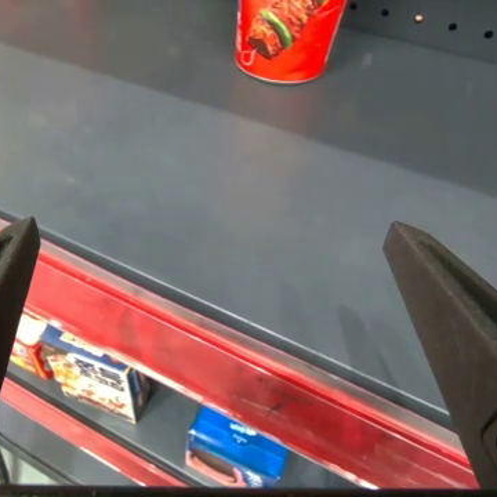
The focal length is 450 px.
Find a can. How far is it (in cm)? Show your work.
Pixel: (287, 28)
Edge pixels: (236, 42), (332, 42)
Span in pixels = 332 − 236 = 96 px
Physical span ≈ 6.7 cm
Depth = focal length × physical span / span in pixels = 450 × 6.7 / 96 = 31.4 cm
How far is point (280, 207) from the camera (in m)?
0.262
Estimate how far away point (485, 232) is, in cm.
25.6
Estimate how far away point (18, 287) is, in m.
0.108
